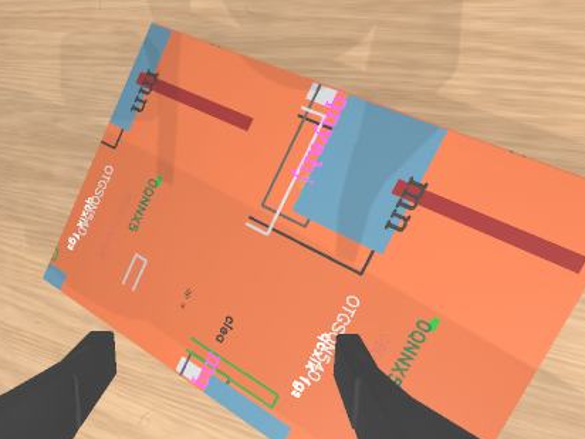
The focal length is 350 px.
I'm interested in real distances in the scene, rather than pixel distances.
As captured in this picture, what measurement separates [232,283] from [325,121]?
89 millimetres

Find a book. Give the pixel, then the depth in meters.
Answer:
(321, 242), 0.163 meters

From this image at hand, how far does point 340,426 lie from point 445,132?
135mm

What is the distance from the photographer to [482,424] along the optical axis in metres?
0.143

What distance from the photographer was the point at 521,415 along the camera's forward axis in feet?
0.503

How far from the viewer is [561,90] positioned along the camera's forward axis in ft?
0.533

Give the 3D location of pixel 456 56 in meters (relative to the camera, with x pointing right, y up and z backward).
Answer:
(0.075, 0.075, -0.173)

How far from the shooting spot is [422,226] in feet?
0.507

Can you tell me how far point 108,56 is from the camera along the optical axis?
218 mm

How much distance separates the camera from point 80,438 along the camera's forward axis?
0.199 meters

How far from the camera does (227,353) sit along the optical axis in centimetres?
16.8

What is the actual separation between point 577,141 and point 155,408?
0.243 metres

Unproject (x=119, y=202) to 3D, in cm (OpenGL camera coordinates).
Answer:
(-9.6, 0.9, -18.9)

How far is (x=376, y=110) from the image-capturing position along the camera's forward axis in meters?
0.163

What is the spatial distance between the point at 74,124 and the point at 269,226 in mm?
153
